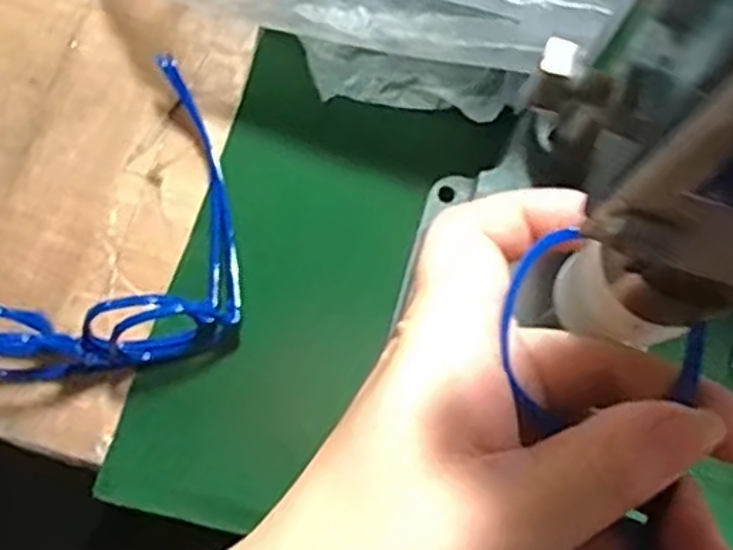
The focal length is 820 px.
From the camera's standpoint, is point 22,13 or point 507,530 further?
point 22,13

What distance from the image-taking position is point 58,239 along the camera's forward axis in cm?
39.9

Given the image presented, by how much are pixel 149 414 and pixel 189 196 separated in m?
0.104

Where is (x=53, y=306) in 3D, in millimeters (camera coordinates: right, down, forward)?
(-143, 14, 391)

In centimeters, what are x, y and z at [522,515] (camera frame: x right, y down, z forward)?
(3.1, 4.7, 15.8)

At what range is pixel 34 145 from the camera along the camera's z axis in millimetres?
409

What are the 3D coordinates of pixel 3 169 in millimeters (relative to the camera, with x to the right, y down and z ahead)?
(-172, -50, 407)

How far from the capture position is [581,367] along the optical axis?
0.186m

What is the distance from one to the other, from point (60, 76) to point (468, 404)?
0.326 metres

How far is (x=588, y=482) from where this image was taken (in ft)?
0.533

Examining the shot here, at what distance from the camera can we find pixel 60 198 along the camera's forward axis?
40.5cm

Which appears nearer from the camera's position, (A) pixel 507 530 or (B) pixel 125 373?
(A) pixel 507 530

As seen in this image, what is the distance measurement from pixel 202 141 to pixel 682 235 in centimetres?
31.9

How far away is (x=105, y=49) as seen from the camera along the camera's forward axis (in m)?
0.418

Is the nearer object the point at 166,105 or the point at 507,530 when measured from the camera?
the point at 507,530

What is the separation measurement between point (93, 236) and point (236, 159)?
7.6cm

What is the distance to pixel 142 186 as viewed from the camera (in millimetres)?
406

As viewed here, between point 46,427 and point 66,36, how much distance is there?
18.9 centimetres

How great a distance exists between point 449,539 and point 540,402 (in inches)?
1.82

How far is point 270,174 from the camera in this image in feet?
1.308

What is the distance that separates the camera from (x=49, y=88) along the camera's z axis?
1.362ft
